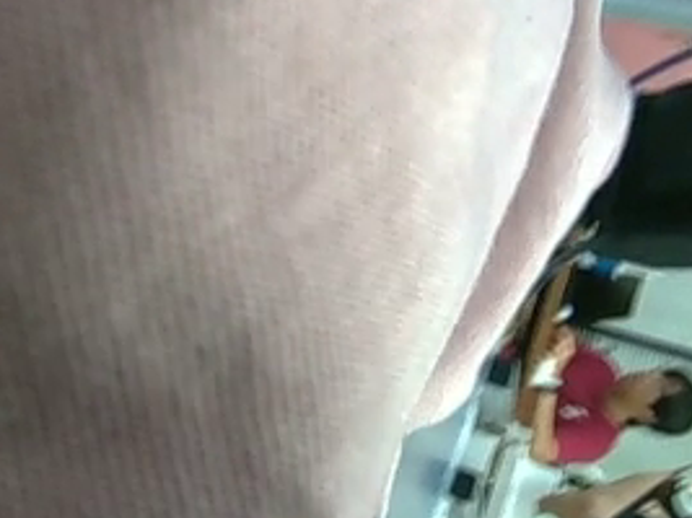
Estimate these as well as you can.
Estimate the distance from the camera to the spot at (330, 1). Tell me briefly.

0.069 m, roughly.

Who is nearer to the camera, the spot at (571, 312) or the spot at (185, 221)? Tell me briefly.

The spot at (185, 221) is closer.

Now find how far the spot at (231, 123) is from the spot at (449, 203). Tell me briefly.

Roughly 0.021 m in a straight line.

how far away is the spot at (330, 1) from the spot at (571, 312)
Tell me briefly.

roughly 3.157 m

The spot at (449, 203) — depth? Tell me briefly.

It's roughly 0.079 m from the lens.

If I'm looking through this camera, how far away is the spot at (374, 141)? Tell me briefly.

Approximately 0.073 m.

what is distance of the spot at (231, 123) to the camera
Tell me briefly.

Looks like 0.065 m.

